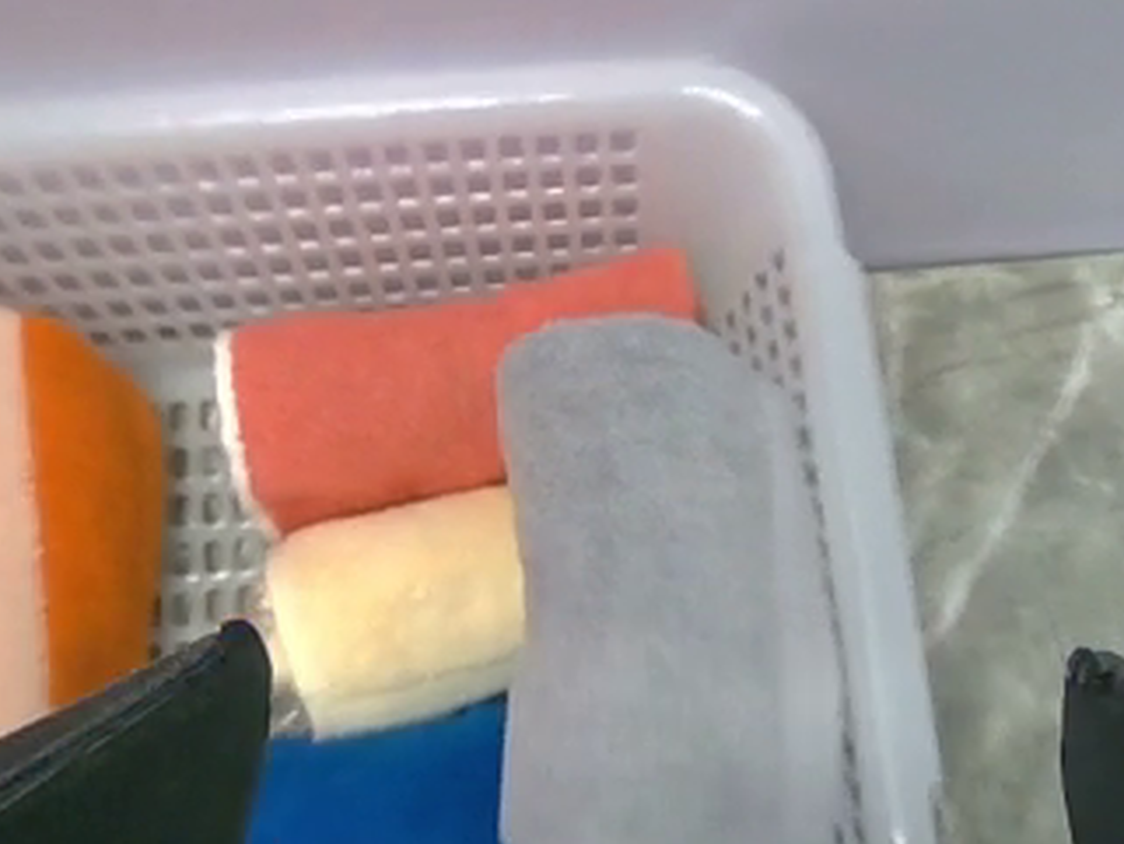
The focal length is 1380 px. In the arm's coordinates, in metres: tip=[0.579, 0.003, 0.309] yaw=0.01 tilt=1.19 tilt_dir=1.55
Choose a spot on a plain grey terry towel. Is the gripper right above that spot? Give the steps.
Plain grey terry towel: at (677, 691)
Where the gripper would land: (636, 821)
Gap right in the image ≈ 0.009 m
Gap up in the image ≈ 0.031 m
Image right, in the arm's axes = (cos(yaw), sin(yaw)) = (cos(0.01), sin(0.01)) = (1.000, 0.010)
Image up, in the arm's axes = (-sin(yaw), cos(yaw)) = (-0.010, 1.000)
Move = gap right * image right + gap up * image up = 0.009 * (1.000, 0.010) + 0.031 * (-0.010, 1.000) = (0.009, 0.031) m
Target = tip + move = (0.579, 0.003) + (0.009, 0.031) = (0.588, 0.034) m
Distance to move = sqrt(0.009^2 + 0.031^2) = 0.032 m
Lined up (within 0.02 m)? 0.032 >= 0.02, so no
